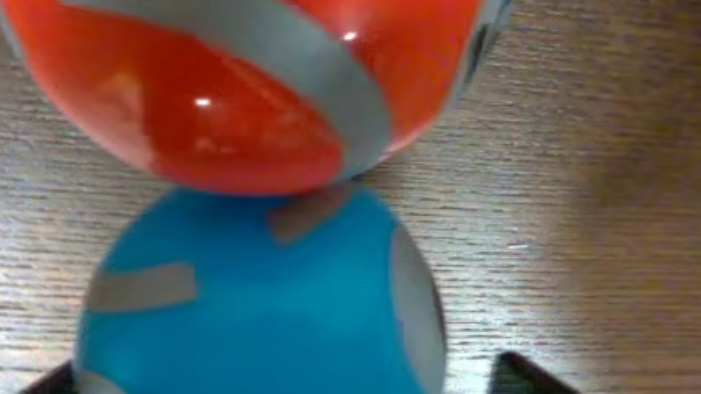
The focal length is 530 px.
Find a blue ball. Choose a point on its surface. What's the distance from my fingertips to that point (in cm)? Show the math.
Where the fingertips would meet: pixel (295, 383), depth ≈ 9.5 cm
Blue ball: pixel (260, 357), depth ≈ 6.6 cm
Forward = object depth − fingertip depth = 6.6 − 9.5 = -2.9 cm
Right of the fingertips ≈ -0.4 cm
Down from the fingertips ≈ -1.4 cm
Distance = √(forward² + right² + down²) = √((-2.9)² + (-0.4)² + (-1.4)²) = 3.2 cm
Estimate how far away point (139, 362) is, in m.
0.066
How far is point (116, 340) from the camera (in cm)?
6.8
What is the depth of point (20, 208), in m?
0.115
